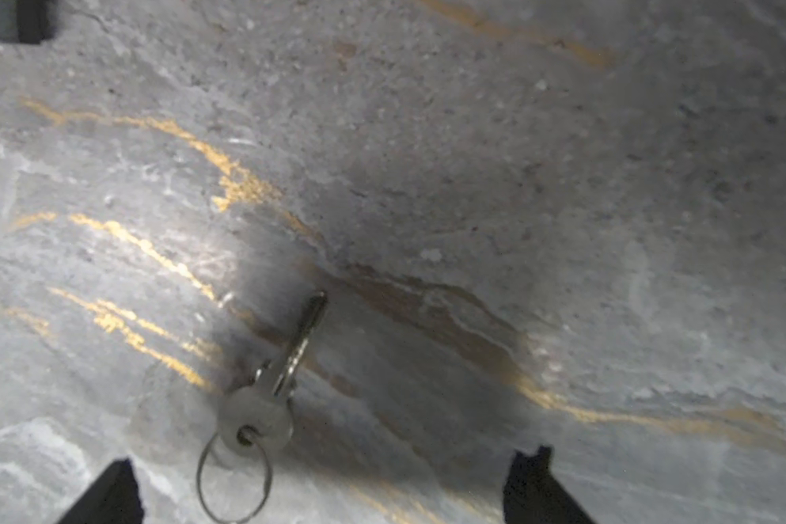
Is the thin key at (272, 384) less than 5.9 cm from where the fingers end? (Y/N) Y
